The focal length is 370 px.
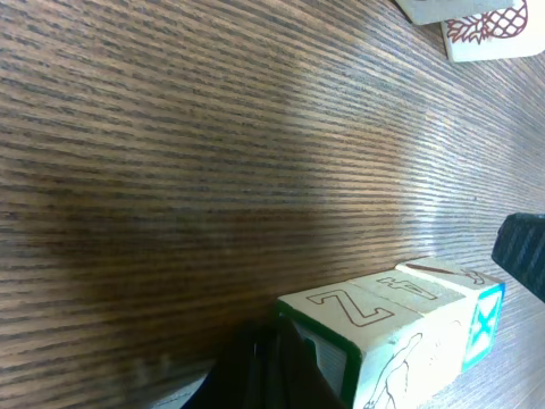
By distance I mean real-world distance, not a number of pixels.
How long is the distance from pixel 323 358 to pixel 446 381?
5.6 cm

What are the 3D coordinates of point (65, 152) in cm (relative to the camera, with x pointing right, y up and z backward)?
(-3.6, 0.9, -6.2)

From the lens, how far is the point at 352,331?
8.7 cm

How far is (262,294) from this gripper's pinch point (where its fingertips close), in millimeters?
11

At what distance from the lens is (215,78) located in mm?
78

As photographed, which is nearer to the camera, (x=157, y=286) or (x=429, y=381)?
(x=157, y=286)

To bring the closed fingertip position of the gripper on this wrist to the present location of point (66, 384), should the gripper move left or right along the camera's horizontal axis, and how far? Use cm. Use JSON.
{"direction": "left", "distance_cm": 3.8}

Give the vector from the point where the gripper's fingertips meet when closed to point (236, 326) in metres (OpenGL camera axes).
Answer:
(-0.007, 0.002, -0.001)

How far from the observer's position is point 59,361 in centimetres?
6.8

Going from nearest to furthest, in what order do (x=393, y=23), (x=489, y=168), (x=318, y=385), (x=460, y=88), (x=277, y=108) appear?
(x=318, y=385), (x=277, y=108), (x=393, y=23), (x=460, y=88), (x=489, y=168)

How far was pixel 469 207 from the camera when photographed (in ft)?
0.587

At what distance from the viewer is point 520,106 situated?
0.196 metres

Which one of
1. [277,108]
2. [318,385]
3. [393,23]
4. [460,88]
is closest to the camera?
[318,385]

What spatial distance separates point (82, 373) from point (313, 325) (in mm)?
51

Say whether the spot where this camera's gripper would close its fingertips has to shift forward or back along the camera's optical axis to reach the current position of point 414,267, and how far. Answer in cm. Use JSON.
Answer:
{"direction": "forward", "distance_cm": 4.5}

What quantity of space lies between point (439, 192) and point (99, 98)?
0.137 metres

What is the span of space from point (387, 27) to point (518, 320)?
0.277 metres

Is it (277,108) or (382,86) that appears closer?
(277,108)

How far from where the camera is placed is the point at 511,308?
0.870ft

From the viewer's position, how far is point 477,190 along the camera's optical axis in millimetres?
181

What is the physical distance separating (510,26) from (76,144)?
0.128 m

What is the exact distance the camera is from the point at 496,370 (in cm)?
27.5

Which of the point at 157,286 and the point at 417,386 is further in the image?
the point at 417,386

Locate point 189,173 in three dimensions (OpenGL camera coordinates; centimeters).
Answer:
(-1.8, 0.7, -7.8)

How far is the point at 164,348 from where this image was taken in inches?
3.25

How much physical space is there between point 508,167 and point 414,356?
15.2 cm

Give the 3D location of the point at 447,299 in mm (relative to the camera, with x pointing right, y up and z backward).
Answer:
(54, -29, -113)
